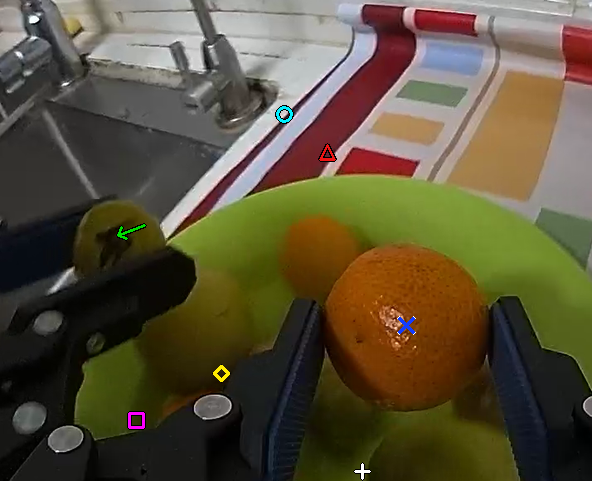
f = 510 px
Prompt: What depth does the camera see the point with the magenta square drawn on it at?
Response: ~19.7 centimetres

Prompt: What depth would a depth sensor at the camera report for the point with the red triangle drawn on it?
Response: ~28.8 centimetres

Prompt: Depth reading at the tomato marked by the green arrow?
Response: ~14.0 centimetres

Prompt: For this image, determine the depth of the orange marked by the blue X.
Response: ~10.8 centimetres

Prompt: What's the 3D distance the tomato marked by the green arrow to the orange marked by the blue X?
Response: ~8.3 centimetres

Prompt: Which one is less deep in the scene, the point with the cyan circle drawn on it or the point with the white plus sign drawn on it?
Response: the point with the white plus sign drawn on it

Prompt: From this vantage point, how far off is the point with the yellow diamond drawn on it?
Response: ~18.0 centimetres

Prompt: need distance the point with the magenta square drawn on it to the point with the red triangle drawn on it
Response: ~17.7 centimetres

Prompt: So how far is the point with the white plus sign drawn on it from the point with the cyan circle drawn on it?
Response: ~23.1 centimetres

